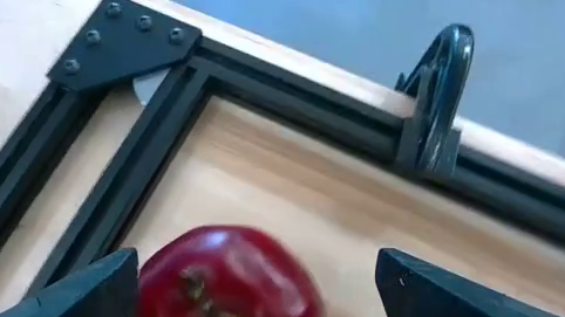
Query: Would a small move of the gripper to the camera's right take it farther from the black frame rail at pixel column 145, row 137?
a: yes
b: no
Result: a
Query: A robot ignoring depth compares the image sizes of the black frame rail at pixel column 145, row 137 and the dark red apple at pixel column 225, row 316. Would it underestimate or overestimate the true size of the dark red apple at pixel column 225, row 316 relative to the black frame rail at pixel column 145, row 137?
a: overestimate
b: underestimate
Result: a
